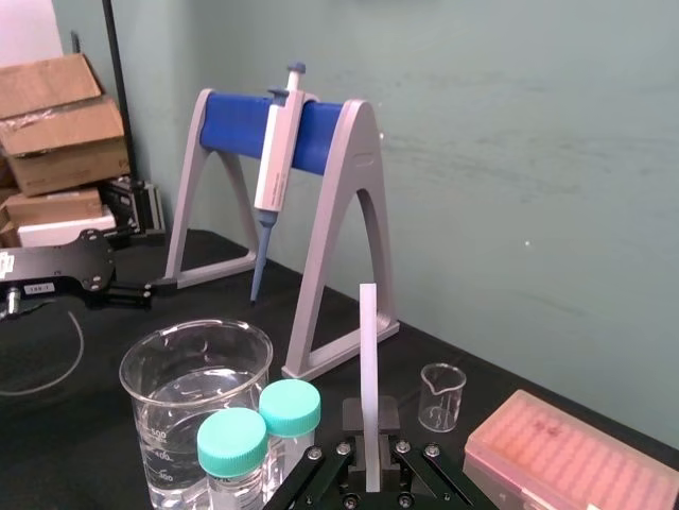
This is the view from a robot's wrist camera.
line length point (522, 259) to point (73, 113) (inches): 63.6
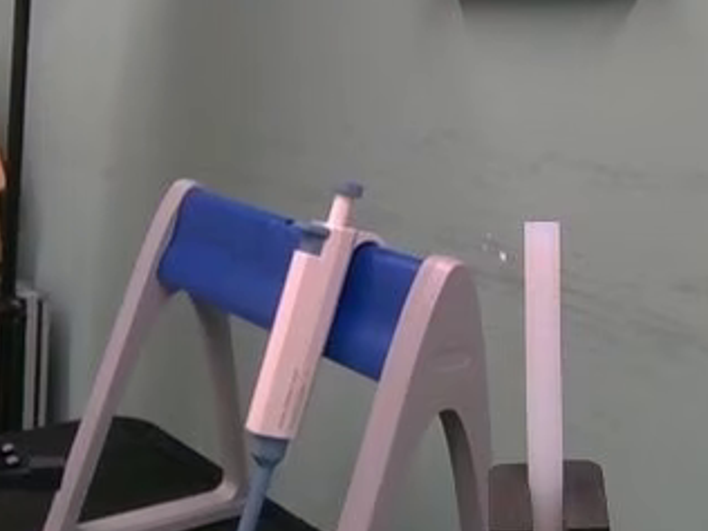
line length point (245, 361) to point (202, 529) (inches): 21.7
